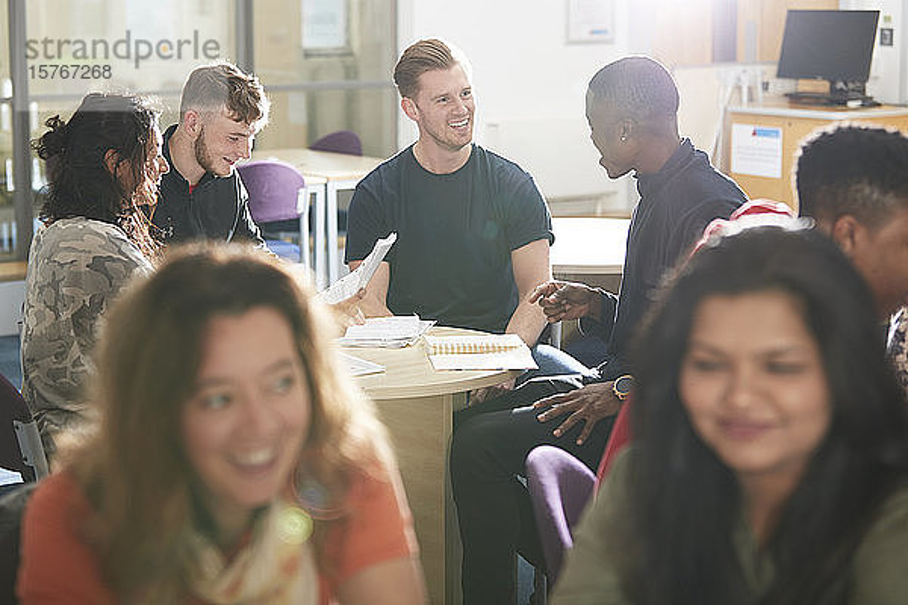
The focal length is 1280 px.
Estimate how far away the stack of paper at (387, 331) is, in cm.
311.1
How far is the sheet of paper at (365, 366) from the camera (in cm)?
283.4
